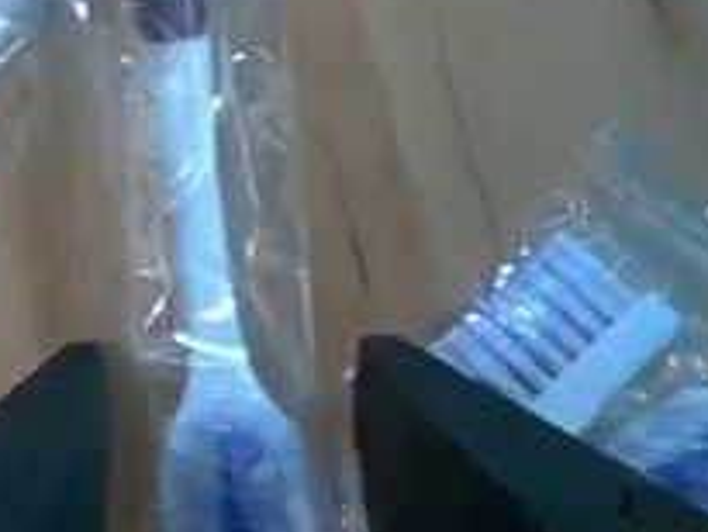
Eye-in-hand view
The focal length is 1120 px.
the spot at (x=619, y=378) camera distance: 12 cm
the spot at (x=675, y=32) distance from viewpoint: 13 cm
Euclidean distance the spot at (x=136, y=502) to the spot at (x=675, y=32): 8 cm
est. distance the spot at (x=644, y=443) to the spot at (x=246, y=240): 4 cm
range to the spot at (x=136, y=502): 11 cm
